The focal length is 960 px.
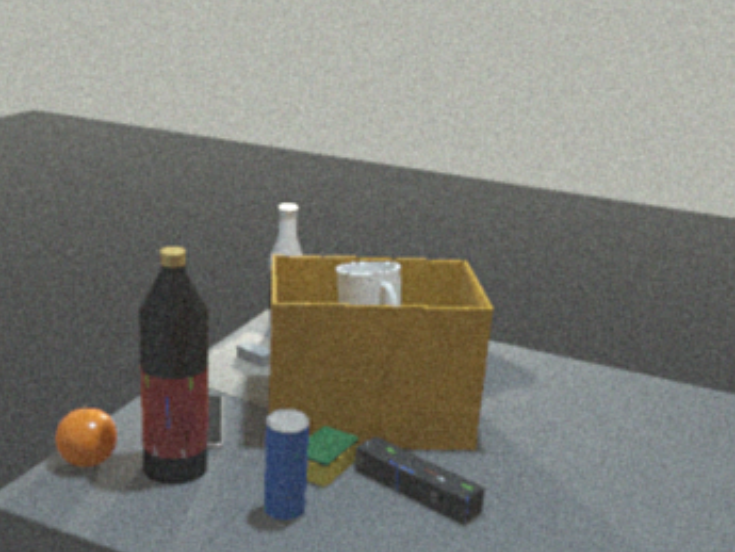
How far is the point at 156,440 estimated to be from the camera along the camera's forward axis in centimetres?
123.0

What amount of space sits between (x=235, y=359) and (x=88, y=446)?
41.7cm

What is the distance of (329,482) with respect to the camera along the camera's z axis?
4.174 ft

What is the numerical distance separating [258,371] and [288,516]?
0.429 m

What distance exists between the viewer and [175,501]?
3.980 feet

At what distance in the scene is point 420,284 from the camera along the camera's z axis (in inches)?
59.13

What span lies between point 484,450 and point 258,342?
1.610 ft

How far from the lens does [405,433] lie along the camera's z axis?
1368 mm

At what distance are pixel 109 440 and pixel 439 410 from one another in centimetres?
45.8

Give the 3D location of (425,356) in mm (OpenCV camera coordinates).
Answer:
(79, 112, 1328)

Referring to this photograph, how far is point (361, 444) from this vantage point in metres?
1.367

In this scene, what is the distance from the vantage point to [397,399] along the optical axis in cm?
134.8

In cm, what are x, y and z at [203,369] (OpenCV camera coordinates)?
(-21.1, 12.0, 122.2)

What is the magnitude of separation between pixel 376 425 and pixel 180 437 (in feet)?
0.940

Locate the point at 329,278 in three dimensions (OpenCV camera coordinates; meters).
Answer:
(-0.059, 0.004, 1.484)

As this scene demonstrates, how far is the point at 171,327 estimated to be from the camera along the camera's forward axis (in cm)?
117.2

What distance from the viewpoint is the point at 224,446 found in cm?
135.2
